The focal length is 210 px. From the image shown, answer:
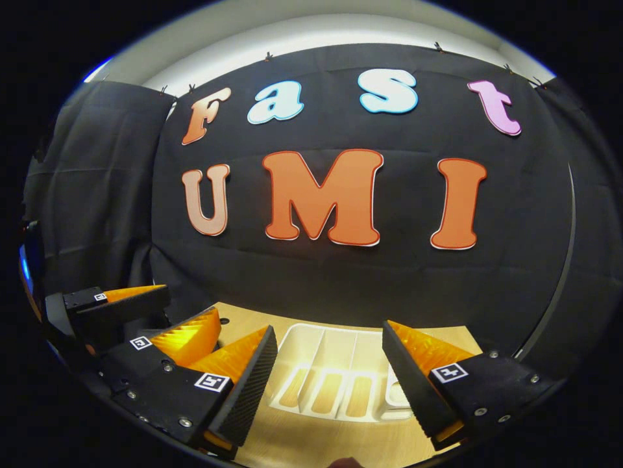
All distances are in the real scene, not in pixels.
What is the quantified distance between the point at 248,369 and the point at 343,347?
1.406 feet

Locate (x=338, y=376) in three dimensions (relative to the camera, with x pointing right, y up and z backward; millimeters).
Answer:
(67, -424, -427)

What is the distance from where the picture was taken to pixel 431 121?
43.4cm

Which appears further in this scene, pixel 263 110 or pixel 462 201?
pixel 263 110

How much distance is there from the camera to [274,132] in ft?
1.901

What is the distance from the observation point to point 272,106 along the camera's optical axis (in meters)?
0.568

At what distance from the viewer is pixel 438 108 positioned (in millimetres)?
415

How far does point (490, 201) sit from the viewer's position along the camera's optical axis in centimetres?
43.2

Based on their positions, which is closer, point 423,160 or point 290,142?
point 423,160

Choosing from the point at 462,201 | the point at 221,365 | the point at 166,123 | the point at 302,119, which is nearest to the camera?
the point at 221,365

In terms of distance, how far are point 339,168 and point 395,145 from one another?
0.174 meters

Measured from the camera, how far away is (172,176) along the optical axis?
74.4 cm

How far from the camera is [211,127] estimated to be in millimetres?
641

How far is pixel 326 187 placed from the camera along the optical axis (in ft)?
1.856

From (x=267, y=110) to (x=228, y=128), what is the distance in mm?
161

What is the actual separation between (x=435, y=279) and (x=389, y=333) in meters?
0.531

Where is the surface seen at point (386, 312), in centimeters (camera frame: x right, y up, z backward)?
(25.0, -29.7, -62.2)

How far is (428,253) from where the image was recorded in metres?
0.530

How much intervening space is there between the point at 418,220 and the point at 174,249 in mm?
997

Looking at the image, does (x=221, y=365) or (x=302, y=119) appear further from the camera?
(x=302, y=119)

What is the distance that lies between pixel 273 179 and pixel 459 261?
24.89 inches

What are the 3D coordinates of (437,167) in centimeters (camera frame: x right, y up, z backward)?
(33.7, 20.8, -46.4)

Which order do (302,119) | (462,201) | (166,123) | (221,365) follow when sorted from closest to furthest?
(221,365)
(462,201)
(302,119)
(166,123)
